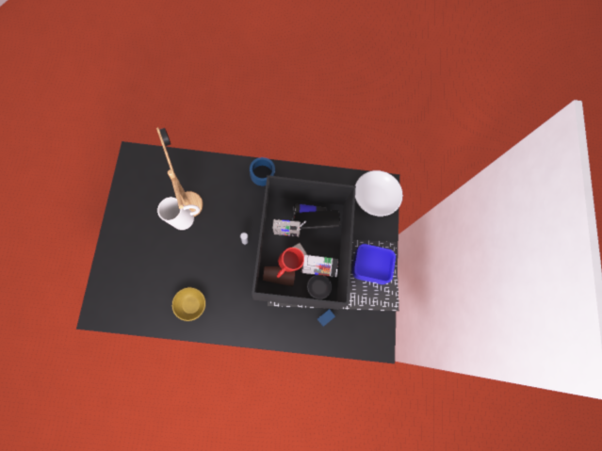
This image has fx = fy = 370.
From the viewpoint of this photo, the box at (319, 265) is 1.2 m away.
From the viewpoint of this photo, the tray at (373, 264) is 1.3 m away.
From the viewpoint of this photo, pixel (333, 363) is 2.1 m away.
